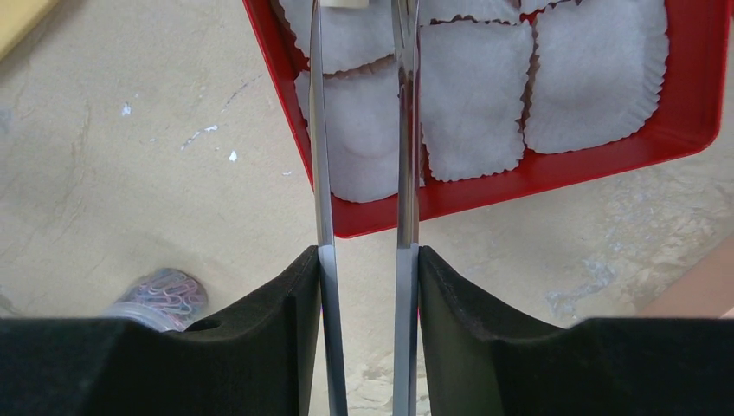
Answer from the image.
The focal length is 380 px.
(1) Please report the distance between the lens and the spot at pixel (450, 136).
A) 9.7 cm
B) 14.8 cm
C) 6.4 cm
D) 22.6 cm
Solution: D) 22.6 cm
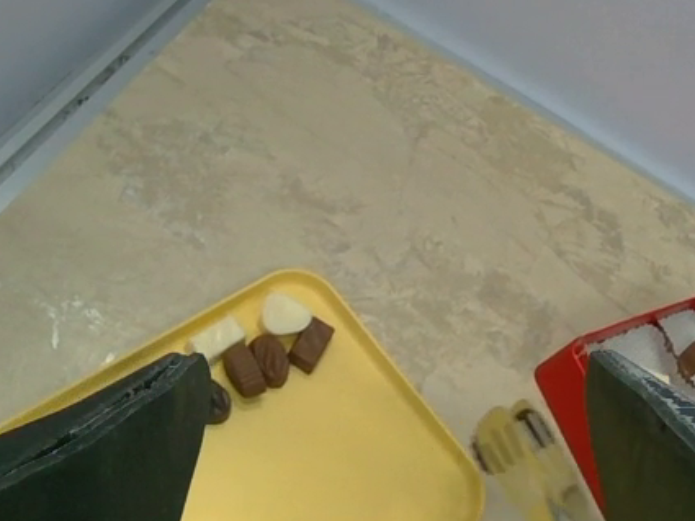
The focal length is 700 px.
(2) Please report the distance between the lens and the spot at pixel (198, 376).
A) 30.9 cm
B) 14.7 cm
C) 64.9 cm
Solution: B) 14.7 cm
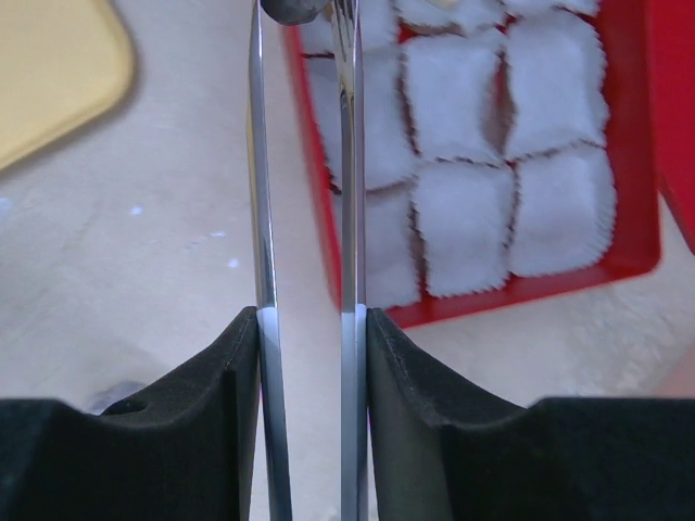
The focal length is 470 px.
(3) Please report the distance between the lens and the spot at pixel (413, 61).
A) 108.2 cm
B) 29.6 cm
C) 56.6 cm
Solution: B) 29.6 cm
